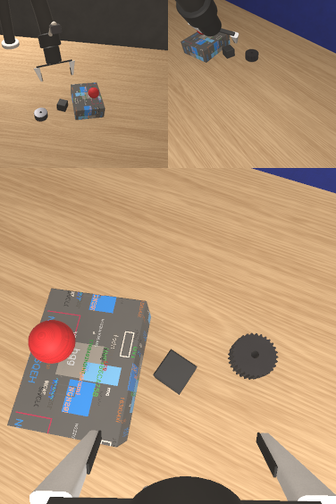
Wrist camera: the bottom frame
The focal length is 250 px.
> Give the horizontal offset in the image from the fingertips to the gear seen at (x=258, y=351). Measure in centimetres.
9 centimetres right, more or less.
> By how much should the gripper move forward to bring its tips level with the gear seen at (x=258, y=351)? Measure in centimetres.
Roughly 11 centimetres ahead of the tips.
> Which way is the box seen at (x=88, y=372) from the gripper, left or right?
That's left.
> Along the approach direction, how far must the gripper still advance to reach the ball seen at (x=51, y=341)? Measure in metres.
Looks like 0.06 metres.
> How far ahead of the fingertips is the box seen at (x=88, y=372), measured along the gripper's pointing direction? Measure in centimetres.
I'd say 8 centimetres.
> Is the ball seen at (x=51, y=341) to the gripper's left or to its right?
My answer: left.
